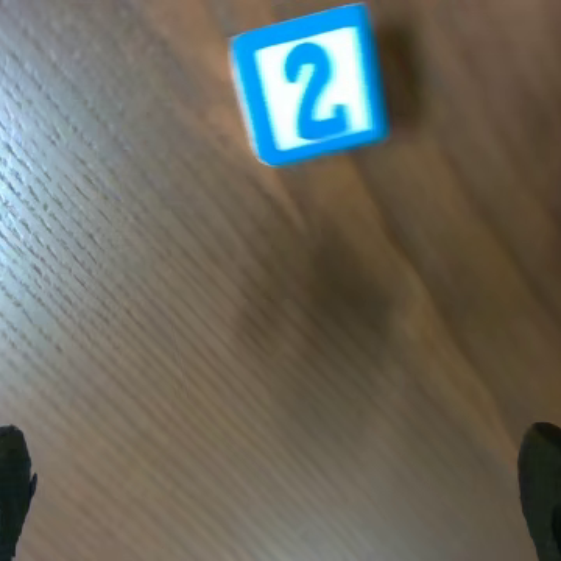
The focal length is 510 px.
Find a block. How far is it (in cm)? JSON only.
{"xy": [304, 61], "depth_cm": 10.9}
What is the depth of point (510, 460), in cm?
18.1
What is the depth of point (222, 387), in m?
0.166
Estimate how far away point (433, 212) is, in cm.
15.3
